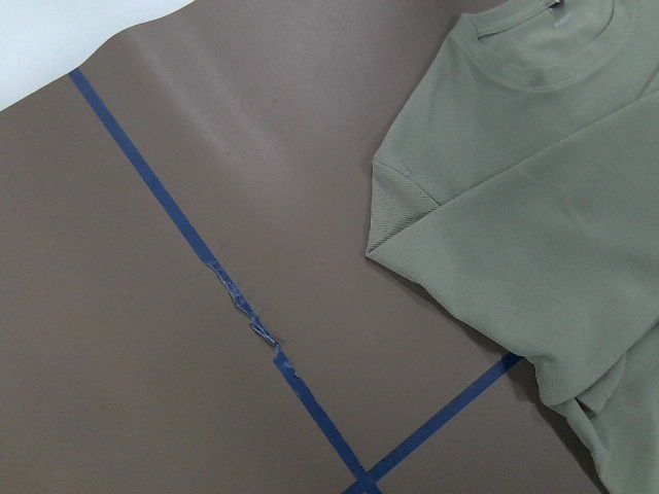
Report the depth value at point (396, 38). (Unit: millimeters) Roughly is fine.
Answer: 427 millimetres
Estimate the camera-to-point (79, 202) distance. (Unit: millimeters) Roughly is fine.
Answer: 375 millimetres
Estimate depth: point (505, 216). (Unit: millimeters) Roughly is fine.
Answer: 401 millimetres
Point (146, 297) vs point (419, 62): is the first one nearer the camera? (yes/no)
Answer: yes
